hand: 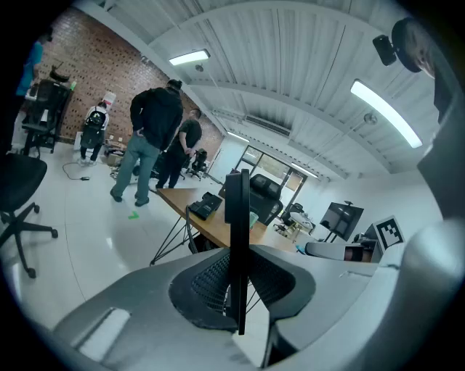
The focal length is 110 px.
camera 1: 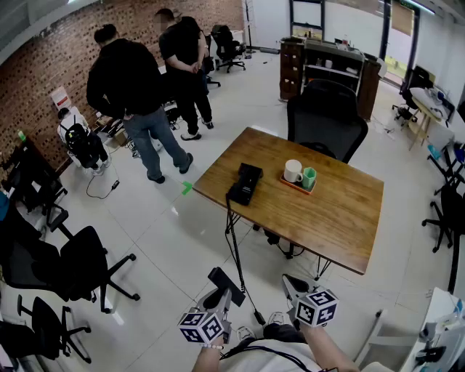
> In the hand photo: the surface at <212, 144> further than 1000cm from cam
No
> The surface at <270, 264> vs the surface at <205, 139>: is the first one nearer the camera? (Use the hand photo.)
Yes
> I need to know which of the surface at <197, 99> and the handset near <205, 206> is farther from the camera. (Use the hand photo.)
The surface at <197, 99>
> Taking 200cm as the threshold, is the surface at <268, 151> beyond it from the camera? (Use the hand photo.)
Yes
